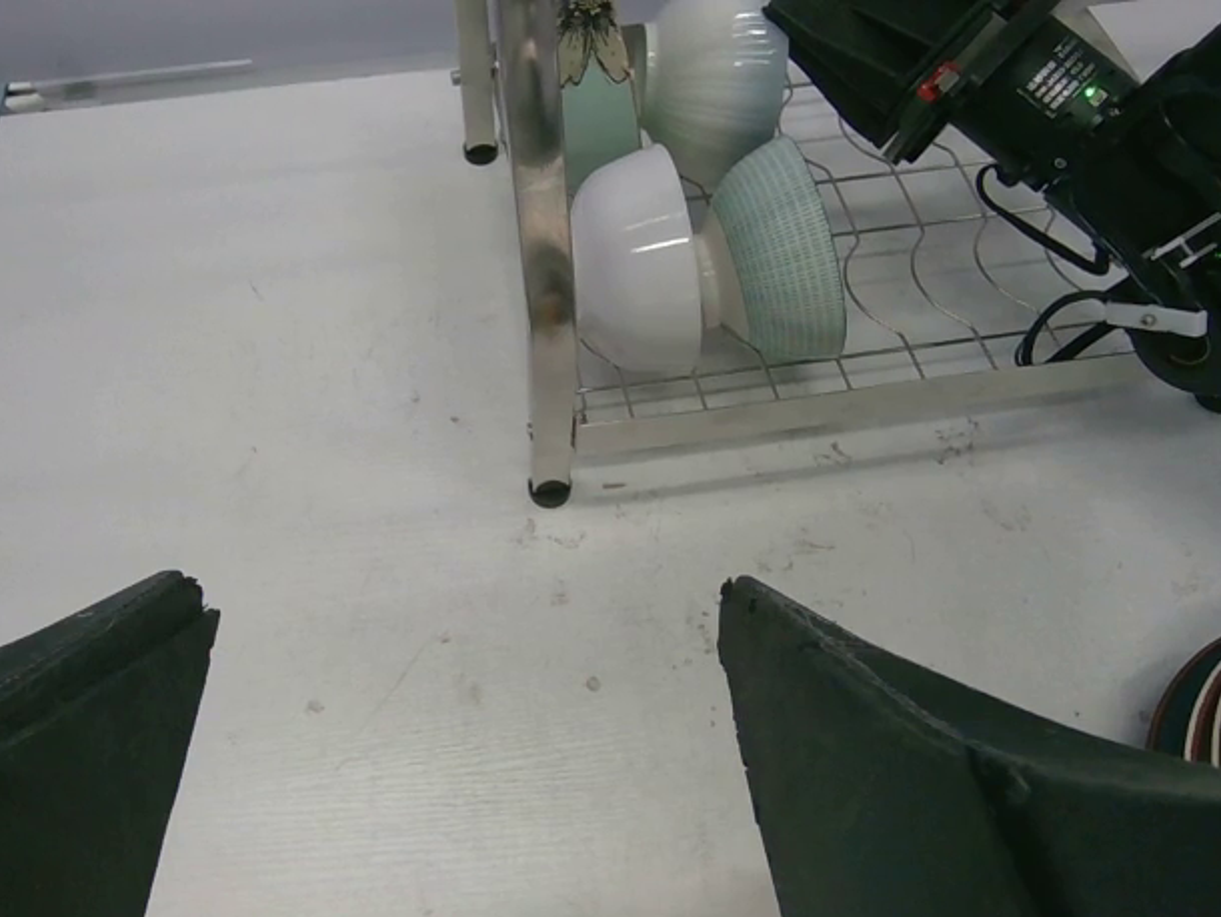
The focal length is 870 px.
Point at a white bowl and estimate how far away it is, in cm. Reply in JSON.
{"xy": [637, 265], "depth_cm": 38.5}
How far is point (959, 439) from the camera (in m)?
0.476
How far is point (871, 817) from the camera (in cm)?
8.8
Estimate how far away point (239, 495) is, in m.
0.479
